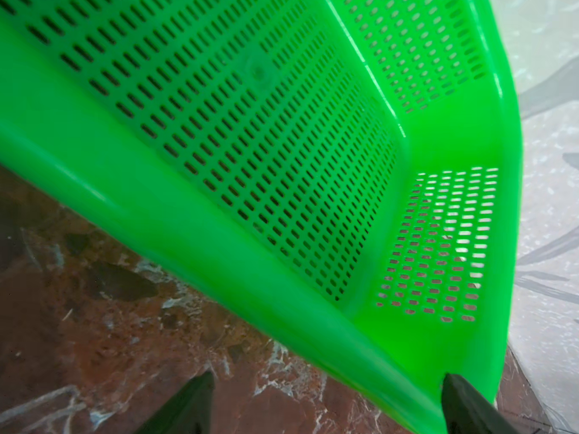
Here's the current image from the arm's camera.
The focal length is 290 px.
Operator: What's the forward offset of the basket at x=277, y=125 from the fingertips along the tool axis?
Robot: 5.2 in
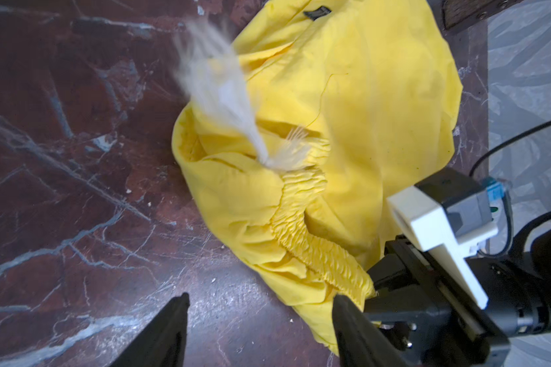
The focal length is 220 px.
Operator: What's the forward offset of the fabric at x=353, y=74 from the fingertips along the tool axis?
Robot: 8.0 in
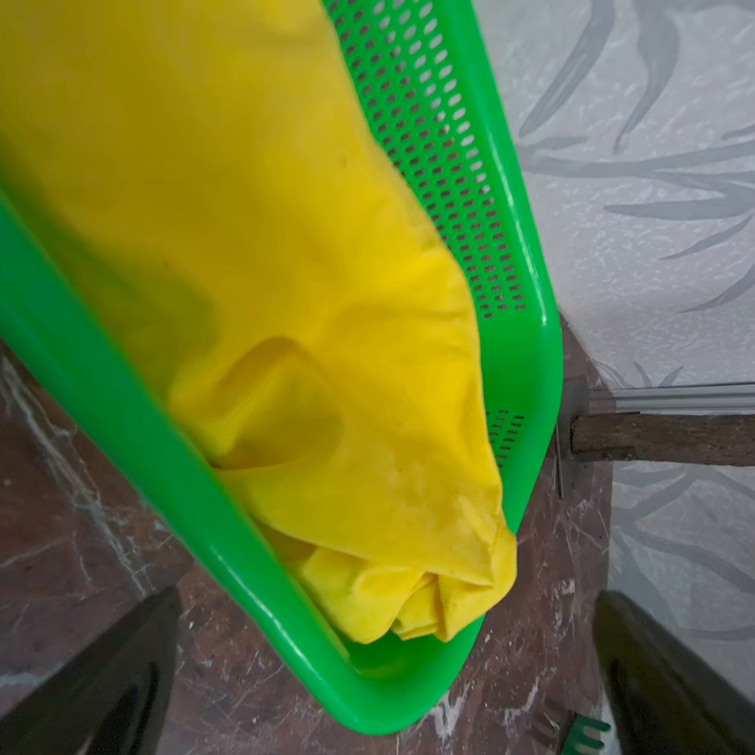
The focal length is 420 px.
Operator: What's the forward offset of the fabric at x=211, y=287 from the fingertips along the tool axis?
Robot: 2.7 in
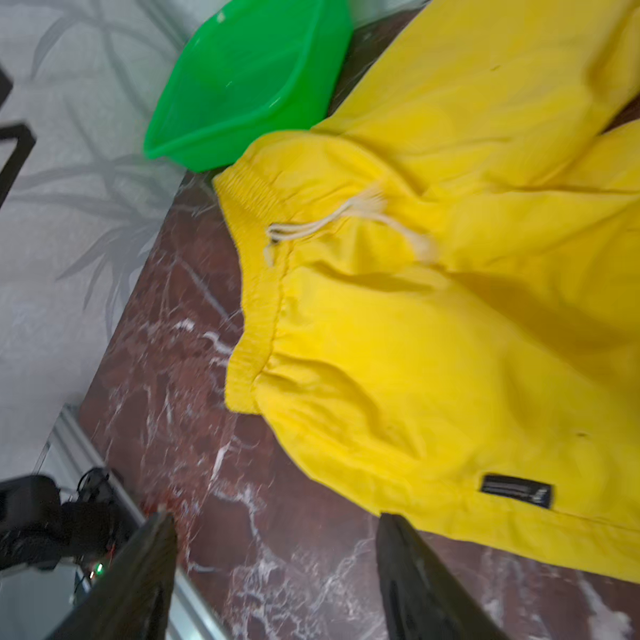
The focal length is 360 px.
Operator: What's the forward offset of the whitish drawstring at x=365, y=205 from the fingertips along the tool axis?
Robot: 11.3 in
